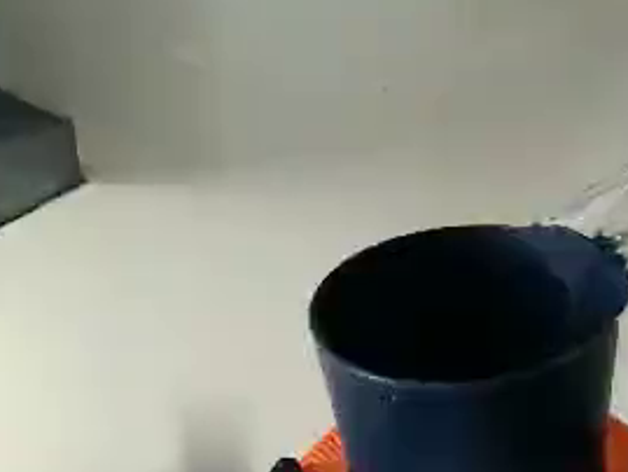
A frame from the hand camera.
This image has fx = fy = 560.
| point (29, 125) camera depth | 460 mm |
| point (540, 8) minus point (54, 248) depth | -139 mm |
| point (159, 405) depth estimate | 575 mm |
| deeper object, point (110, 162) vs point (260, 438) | point (260, 438) |
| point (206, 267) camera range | 513 mm |
